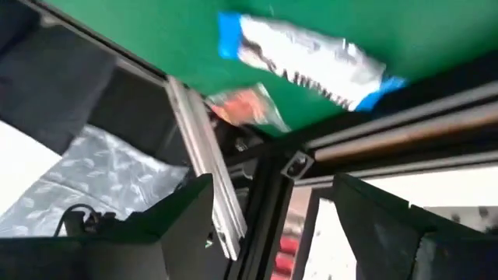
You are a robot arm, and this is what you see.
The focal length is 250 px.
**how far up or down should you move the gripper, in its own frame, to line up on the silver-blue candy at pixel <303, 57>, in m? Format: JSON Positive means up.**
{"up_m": 0.050}

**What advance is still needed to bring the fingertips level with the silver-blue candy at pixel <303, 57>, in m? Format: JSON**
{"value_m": 0.041}

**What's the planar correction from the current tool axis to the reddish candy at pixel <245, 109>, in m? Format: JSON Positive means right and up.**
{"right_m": -0.018, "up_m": 0.006}

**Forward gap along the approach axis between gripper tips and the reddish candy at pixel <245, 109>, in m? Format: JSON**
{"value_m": 0.113}

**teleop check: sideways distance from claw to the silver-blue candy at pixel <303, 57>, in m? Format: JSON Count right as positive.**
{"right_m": 0.015}

